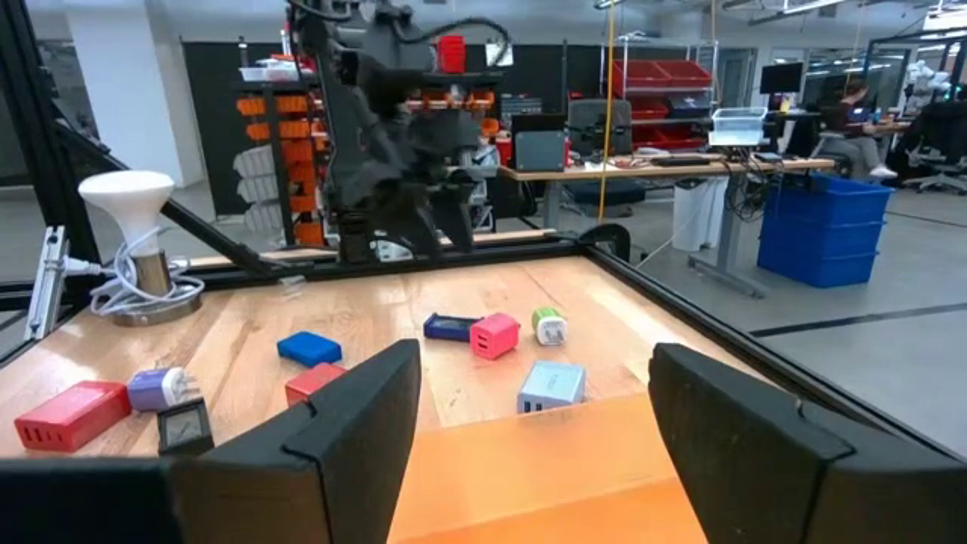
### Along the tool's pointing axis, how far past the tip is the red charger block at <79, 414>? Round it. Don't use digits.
twenty-one centimetres

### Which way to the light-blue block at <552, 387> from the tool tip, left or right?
right

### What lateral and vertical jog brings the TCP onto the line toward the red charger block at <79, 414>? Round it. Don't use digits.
left: thirty-two centimetres, then down: seventeen centimetres

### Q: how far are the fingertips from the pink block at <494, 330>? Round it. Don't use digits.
thirty-seven centimetres

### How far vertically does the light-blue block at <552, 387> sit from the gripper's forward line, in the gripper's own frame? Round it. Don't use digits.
down: sixteen centimetres

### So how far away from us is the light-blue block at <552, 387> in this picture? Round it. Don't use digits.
thirty-nine centimetres

